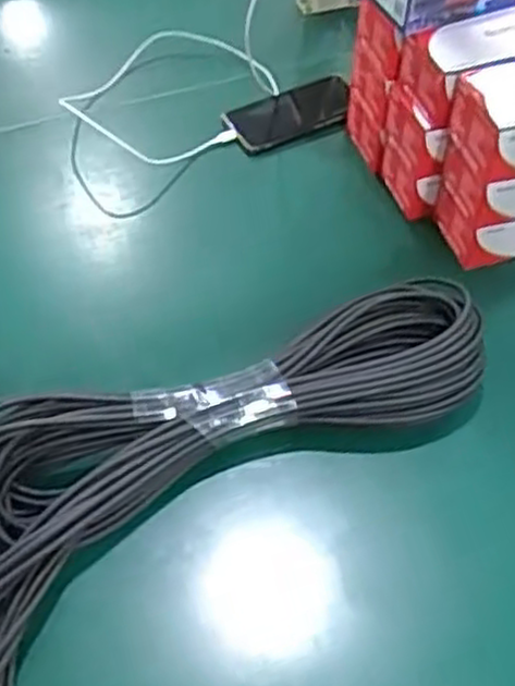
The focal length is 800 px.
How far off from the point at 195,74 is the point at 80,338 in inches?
14.33

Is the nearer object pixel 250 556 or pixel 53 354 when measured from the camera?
pixel 250 556

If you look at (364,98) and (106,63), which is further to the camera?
(106,63)

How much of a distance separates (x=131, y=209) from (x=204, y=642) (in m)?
0.466

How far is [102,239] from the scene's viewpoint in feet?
2.839

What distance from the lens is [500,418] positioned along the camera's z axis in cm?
70.3

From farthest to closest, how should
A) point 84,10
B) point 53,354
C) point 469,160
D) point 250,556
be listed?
point 84,10 > point 53,354 > point 469,160 > point 250,556

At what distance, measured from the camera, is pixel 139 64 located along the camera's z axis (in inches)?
39.74

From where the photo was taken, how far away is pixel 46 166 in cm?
89.3

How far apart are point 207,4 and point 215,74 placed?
0.297m

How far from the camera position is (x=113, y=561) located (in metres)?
0.635

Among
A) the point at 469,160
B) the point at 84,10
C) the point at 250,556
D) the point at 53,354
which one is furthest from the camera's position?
the point at 84,10

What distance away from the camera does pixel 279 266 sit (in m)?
0.870

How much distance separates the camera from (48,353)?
86.5 cm

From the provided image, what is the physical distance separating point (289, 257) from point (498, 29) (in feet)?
0.978

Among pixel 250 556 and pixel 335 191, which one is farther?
pixel 335 191

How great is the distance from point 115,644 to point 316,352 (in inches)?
11.37

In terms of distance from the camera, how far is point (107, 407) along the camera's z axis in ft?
2.119

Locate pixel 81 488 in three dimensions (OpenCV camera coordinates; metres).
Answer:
(-0.138, 0.113, 0.623)

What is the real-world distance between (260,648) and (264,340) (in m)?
0.350

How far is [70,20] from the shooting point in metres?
1.217

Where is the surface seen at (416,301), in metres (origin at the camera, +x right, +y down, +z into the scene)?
(0.143, -0.038, 0.723)

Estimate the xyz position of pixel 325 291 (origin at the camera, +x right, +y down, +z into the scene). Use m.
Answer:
(0.072, -0.055, 0.859)
